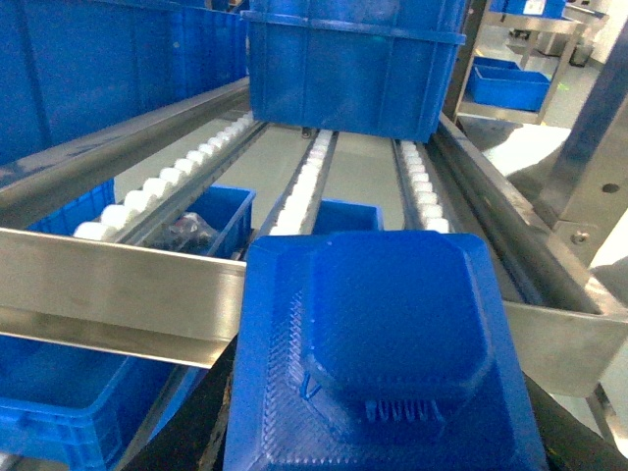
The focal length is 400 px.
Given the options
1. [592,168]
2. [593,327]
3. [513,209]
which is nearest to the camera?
[593,327]

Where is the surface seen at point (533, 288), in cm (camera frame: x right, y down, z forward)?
(17.0, 3.5, 31.9)

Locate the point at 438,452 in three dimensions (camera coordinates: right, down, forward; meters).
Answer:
(0.017, 0.031, 0.058)

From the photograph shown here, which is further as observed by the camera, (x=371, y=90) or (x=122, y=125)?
(x=371, y=90)

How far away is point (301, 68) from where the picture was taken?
63.5cm

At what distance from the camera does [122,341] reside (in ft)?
0.94

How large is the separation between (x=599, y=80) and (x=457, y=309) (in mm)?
331

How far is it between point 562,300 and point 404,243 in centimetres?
26.6

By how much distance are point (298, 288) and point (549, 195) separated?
36.3 centimetres

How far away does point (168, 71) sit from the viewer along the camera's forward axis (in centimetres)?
65.9

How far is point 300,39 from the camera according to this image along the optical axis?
2.012ft

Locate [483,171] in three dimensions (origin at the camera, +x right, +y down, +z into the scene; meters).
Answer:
(0.205, -0.095, 0.508)

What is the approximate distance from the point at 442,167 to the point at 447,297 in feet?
1.93

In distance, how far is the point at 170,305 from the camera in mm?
265

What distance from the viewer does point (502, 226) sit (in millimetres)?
396

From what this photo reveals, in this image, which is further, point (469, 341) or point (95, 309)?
point (95, 309)

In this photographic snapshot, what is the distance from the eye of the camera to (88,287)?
0.27m

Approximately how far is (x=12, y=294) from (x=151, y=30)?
469 mm

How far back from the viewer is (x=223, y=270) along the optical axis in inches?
9.76

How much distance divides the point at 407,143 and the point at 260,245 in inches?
25.12

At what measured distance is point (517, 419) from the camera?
2.41 inches

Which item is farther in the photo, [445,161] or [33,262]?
[445,161]

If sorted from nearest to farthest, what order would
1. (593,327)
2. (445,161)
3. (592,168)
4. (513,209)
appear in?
(593,327), (592,168), (513,209), (445,161)
